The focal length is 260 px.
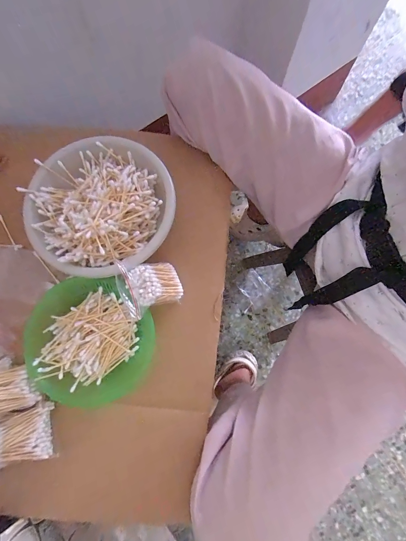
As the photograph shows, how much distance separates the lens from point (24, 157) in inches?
18.75

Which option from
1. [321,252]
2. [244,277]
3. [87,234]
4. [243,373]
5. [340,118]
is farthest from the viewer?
[340,118]

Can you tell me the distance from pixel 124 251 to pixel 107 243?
0.084ft

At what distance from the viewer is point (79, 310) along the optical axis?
36.0cm

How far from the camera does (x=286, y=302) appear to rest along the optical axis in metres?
0.83

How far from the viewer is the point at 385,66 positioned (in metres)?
1.01

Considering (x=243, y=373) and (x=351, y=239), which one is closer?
(x=351, y=239)

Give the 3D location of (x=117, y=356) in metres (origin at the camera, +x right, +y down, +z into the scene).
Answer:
(-0.117, 0.119, 0.362)

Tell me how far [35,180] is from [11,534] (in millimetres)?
443

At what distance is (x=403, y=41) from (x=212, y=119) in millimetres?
1168

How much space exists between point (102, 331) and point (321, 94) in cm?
111.0

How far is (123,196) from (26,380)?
26.9 centimetres

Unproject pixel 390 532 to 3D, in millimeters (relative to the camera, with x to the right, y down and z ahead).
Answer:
(514, 719, 722)

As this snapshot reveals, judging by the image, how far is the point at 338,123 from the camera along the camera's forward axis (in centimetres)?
100.2

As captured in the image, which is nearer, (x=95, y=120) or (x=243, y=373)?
(x=95, y=120)

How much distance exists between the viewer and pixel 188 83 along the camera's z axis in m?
0.38

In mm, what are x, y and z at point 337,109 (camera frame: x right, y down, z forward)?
(511, -611, 999)

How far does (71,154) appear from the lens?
1.226 ft

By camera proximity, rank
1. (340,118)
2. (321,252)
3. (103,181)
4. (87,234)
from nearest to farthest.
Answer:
(87,234) → (103,181) → (321,252) → (340,118)

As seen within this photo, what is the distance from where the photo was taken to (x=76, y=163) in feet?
1.26

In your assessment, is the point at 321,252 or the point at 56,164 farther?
the point at 321,252

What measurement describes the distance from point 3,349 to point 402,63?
1.52 m

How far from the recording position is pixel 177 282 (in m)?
0.38
